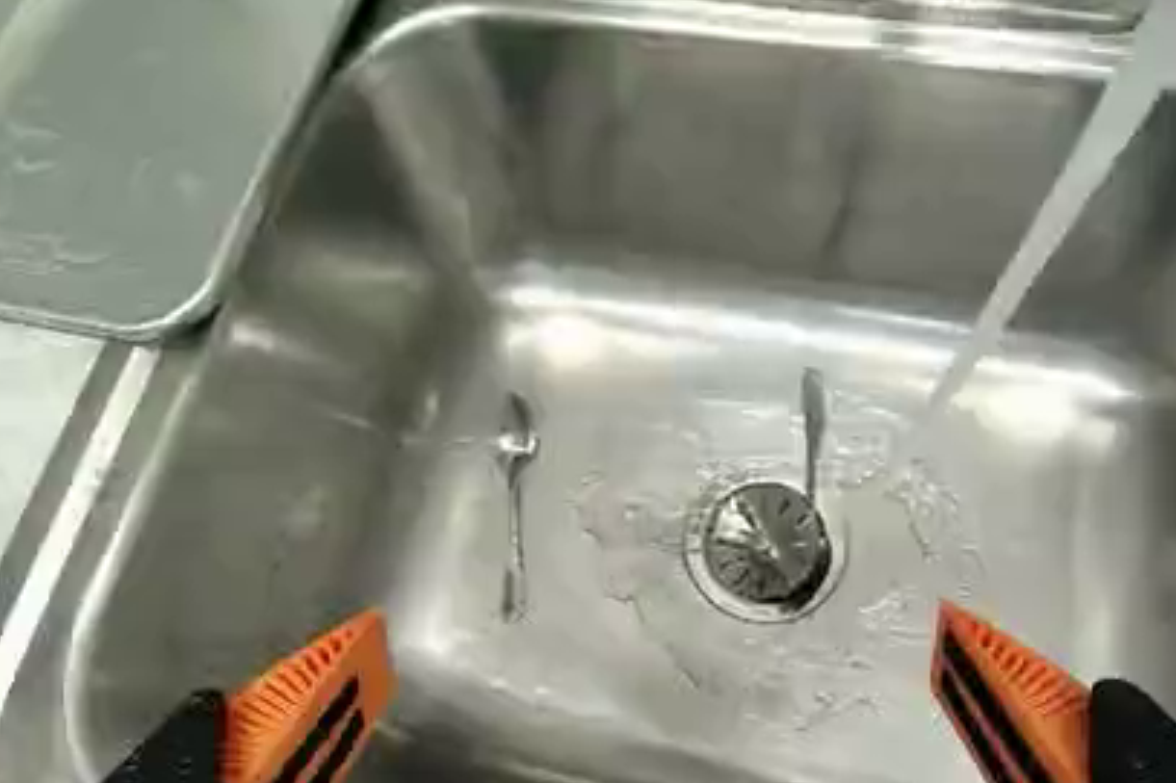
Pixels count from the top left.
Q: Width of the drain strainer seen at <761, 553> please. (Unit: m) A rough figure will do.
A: 0.10 m
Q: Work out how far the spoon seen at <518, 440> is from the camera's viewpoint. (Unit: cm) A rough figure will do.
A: 50 cm
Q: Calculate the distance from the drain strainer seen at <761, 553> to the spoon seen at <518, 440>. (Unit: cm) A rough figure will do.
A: 19 cm
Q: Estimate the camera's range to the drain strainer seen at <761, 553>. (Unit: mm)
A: 482 mm
